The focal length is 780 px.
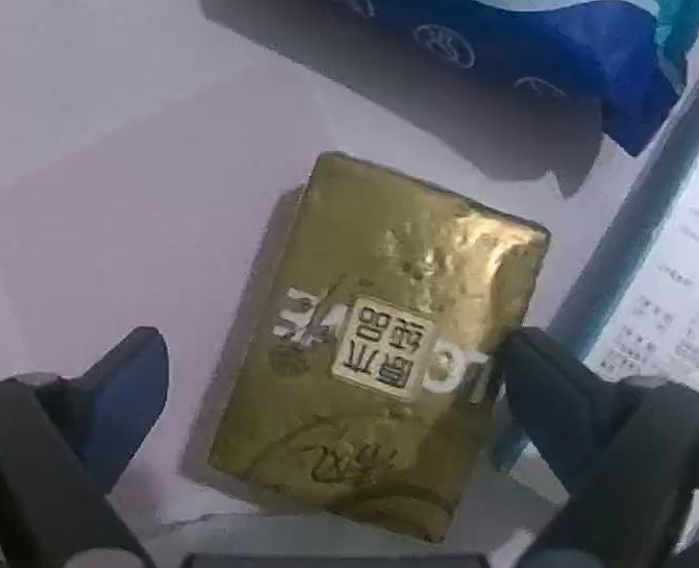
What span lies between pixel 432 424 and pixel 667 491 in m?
0.069

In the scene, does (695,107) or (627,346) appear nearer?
(627,346)

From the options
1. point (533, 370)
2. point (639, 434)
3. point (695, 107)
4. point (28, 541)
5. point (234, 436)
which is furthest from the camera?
point (695, 107)

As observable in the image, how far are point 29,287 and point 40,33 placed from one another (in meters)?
0.068

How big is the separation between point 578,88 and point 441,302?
0.054m

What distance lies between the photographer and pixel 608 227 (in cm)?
17.7

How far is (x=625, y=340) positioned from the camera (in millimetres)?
154

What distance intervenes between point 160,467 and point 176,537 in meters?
0.017

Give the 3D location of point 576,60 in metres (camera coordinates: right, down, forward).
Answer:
(0.046, -0.043, 0.147)

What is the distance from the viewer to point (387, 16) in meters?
0.161

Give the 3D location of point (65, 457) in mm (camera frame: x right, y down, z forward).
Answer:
(-32, 20, 83)

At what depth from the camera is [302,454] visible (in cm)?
14.5

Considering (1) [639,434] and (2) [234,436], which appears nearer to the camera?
(1) [639,434]

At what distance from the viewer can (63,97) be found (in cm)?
18.9

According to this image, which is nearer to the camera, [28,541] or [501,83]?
[28,541]

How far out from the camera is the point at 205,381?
18.0 centimetres

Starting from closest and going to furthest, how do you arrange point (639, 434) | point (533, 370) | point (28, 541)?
point (28, 541) < point (639, 434) < point (533, 370)

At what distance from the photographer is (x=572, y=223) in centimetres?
17.8

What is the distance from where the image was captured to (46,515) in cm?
7.1

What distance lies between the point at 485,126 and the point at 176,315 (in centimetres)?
8.6

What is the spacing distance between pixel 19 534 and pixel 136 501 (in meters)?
0.112

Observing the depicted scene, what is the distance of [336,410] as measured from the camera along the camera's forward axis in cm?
14.4

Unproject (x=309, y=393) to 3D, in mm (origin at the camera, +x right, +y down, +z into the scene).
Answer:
(-7, 20, 143)
